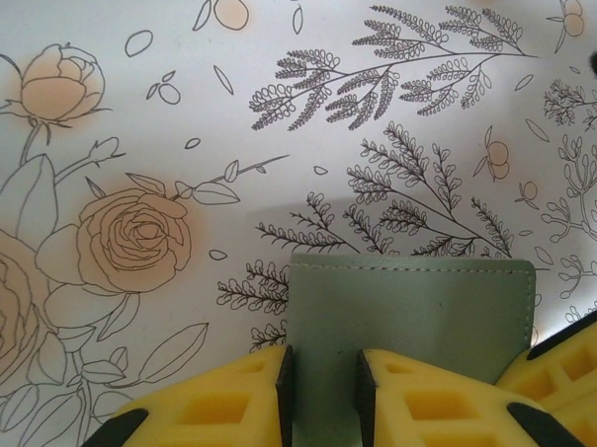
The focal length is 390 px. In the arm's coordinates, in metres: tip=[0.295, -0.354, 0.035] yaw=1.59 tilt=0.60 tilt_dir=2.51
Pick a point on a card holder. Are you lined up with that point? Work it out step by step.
Card holder: at (409, 324)
Going straight down, the gripper lands at: (327, 365)
Gap right in the picture ≈ 0.020 m
Gap up in the picture ≈ 0.009 m
Picture right, in the arm's axes = (cos(yaw), sin(yaw)) = (cos(1.59), sin(1.59)) = (-0.019, 1.000)
Picture up, in the arm's axes = (-sin(yaw), cos(yaw)) = (-1.000, -0.019)
Move = gap right × picture right + gap up × picture up = 0.020 × (-0.019, 1.000) + 0.009 × (-1.000, -0.019) = (-0.009, 0.020) m
New position = tip + move = (0.295, -0.354) + (-0.009, 0.020) = (0.286, -0.334) m
Distance to move = √((-0.009)² + 0.020²) = 0.022 m
Lined up (within 0.02 m)? 0.022 ≥ 0.02, so no
